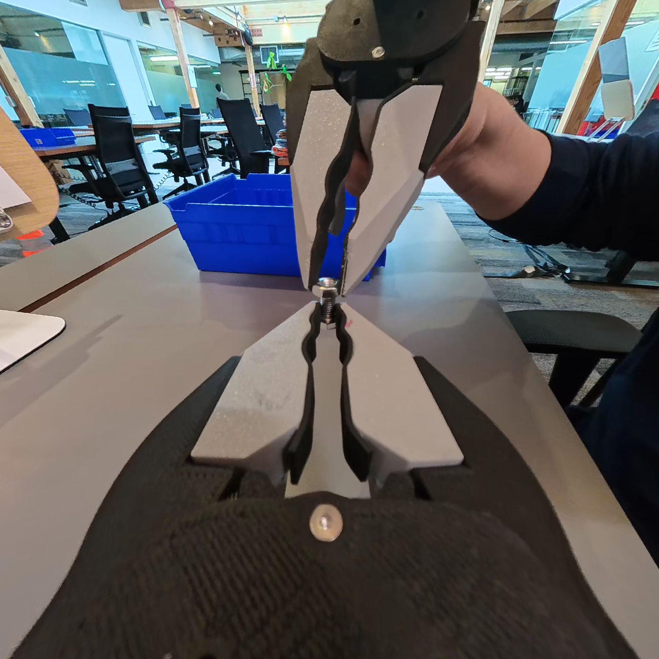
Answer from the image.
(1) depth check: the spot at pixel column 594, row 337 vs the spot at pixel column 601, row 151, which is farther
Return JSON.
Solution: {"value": "spot at pixel column 594, row 337"}
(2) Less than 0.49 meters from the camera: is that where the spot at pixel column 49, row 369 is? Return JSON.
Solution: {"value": true}
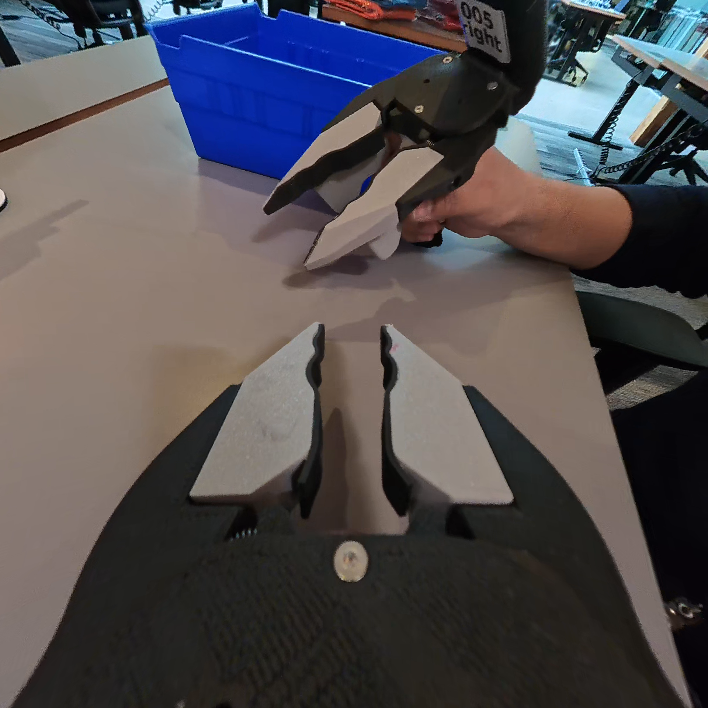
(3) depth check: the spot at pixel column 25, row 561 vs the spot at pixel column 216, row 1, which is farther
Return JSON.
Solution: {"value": "spot at pixel column 216, row 1"}
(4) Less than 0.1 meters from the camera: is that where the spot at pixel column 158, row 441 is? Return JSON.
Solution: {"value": false}
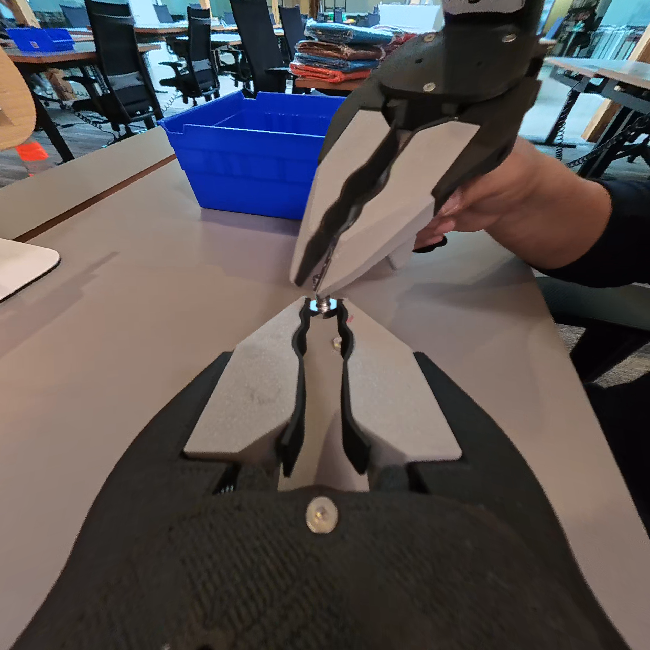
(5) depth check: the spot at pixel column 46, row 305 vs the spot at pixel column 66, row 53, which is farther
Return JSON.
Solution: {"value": "spot at pixel column 66, row 53"}
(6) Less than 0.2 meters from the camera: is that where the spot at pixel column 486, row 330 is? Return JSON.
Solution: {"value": false}
